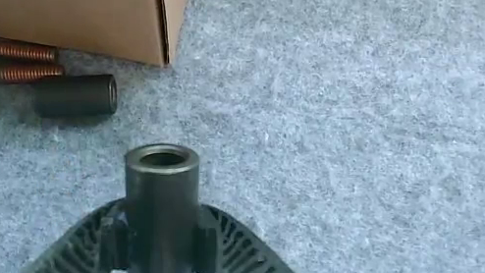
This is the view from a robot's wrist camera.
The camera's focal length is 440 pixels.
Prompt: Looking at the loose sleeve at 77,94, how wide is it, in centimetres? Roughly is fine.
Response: Close to 2 centimetres.

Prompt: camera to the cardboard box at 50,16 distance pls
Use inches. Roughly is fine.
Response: Approximately 7 inches.

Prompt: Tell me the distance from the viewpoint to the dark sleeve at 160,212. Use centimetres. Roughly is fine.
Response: 11 centimetres or so.

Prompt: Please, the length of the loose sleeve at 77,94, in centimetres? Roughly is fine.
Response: Around 4 centimetres, longest side.

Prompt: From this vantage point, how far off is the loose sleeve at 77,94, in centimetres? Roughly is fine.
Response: Roughly 19 centimetres.

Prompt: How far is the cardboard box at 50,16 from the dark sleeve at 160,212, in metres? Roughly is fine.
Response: It's about 0.11 metres.

